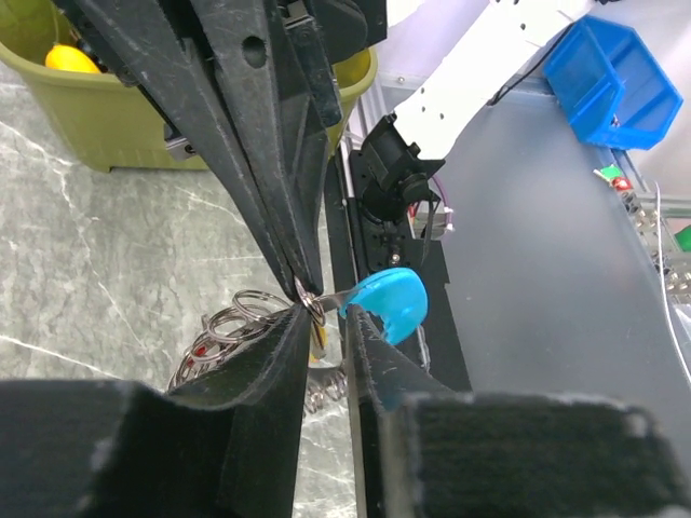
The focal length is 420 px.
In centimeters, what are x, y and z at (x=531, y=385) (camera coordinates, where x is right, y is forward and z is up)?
(23.5, 52.6, -15.6)

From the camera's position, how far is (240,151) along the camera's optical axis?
133mm

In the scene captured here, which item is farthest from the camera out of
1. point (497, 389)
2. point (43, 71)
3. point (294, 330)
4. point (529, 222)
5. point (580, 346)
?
point (529, 222)

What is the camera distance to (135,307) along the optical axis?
18.02 inches

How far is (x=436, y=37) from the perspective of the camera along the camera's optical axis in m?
0.696

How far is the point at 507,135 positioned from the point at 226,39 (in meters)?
0.719

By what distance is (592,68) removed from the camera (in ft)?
2.429

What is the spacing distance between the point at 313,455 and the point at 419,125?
1.182 feet

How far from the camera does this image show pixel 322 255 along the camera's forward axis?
545 millimetres

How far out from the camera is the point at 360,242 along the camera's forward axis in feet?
1.842

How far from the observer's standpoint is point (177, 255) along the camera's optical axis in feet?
1.630

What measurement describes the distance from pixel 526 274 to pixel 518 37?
34.2 centimetres

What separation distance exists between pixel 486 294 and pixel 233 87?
511 mm

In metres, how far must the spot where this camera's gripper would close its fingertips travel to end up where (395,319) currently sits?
0.047

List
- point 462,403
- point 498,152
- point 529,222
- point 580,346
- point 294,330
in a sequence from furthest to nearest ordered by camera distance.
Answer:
point 498,152
point 529,222
point 580,346
point 294,330
point 462,403

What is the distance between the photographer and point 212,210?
53.5cm

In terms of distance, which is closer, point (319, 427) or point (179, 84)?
point (179, 84)

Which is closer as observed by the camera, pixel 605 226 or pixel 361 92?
pixel 361 92

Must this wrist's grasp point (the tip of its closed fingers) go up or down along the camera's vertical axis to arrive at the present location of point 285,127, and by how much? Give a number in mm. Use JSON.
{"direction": "up", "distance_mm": 66}

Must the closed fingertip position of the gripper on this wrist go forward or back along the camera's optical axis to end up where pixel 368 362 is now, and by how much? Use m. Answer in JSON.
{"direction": "back", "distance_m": 0.057}

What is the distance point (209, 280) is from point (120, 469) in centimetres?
48.1

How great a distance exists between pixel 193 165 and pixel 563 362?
0.543 metres

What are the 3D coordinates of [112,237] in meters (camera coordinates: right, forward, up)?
(-0.269, 0.488, 0.028)

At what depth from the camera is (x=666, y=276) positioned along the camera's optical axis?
66.9 centimetres

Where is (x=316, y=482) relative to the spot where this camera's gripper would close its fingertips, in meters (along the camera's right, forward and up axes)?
(-0.021, 0.273, -0.205)

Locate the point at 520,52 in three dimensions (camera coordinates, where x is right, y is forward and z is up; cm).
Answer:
(15.7, 37.1, 18.6)
